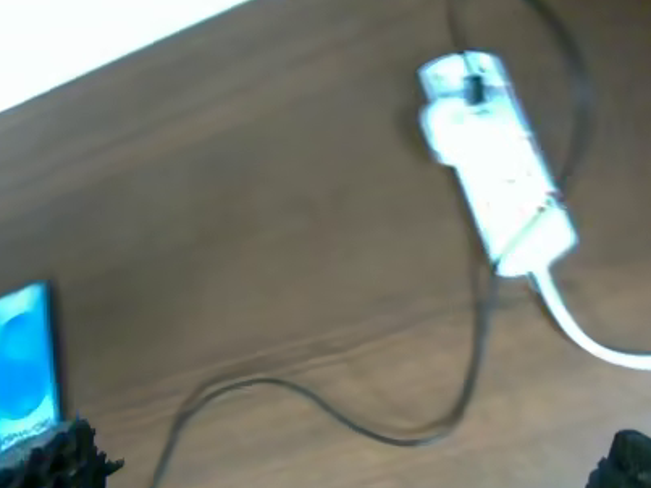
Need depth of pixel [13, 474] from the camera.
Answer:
The depth is 7.4 centimetres.
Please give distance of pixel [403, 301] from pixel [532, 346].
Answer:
approx 11.2 centimetres
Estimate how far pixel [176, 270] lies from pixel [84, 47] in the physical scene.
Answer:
Roughly 29.1 centimetres in a straight line.
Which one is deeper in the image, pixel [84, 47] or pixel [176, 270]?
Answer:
Pixel [84, 47] is further away.
